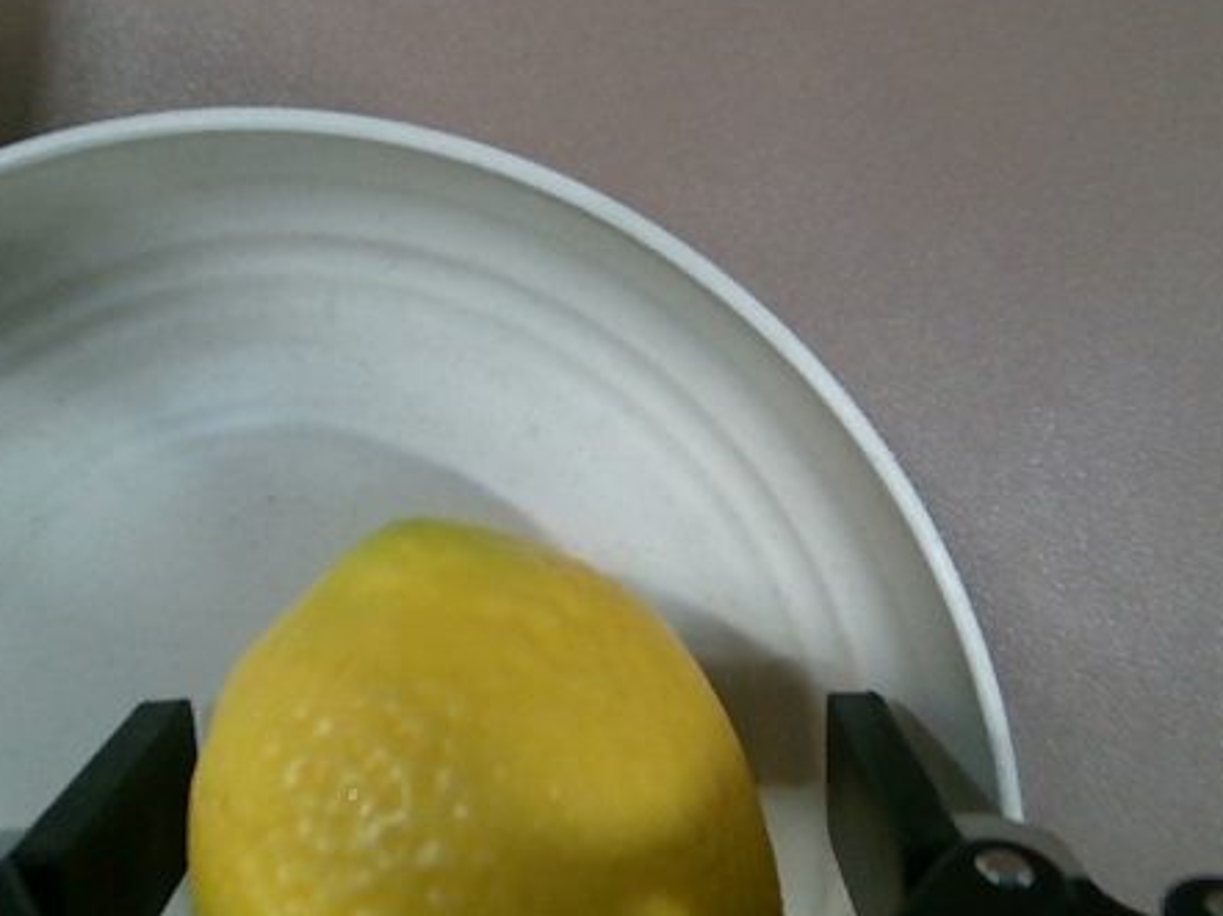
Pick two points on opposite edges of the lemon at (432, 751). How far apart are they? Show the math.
Physical size ≈ 5.6 cm
Opposite edges: (203, 751), (740, 751)
Apparent size = 740 − 203 = 537 px
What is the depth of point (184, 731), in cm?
14.4
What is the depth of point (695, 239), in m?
0.162
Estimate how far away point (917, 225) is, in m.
0.162
